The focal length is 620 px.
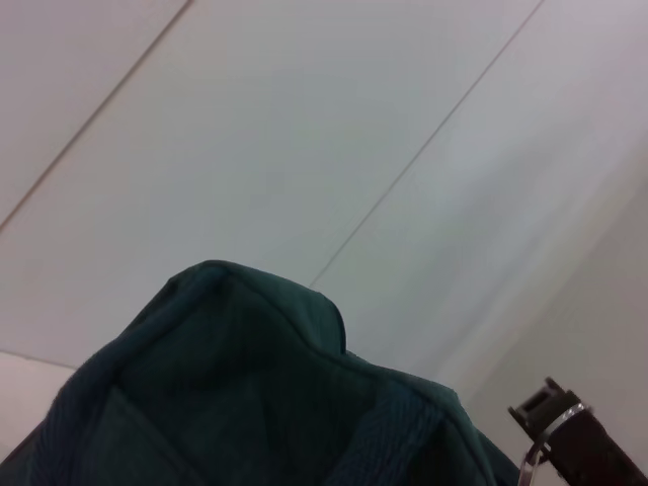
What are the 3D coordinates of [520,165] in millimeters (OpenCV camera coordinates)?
(308, -122, 941)

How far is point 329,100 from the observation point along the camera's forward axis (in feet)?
1.83

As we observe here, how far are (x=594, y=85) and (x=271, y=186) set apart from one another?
2.069 ft

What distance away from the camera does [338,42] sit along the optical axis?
52.3 cm

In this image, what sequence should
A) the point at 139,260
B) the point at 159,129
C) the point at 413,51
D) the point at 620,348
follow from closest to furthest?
the point at 159,129
the point at 139,260
the point at 413,51
the point at 620,348

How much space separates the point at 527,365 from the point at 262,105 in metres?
1.29

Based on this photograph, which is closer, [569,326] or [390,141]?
[390,141]

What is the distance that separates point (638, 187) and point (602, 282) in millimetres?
251

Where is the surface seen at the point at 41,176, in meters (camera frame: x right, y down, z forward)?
(-0.182, -0.045, 0.410)

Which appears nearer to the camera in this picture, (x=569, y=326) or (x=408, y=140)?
(x=408, y=140)

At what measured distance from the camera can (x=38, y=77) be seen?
371 millimetres

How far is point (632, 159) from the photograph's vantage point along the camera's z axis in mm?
1328

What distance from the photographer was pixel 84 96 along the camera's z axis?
398 mm

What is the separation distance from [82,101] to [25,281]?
0.14 meters

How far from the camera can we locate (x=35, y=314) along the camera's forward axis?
47.5 centimetres

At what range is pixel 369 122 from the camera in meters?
0.62

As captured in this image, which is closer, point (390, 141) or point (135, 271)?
point (135, 271)

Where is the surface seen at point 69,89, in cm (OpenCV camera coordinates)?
(-15.5, -9.7, 38.8)

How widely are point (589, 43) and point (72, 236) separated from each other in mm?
725

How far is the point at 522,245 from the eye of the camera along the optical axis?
1.17 m

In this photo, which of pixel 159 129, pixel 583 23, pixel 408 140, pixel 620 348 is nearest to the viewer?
pixel 159 129

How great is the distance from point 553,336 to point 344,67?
4.095ft

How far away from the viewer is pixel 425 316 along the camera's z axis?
41.01 inches
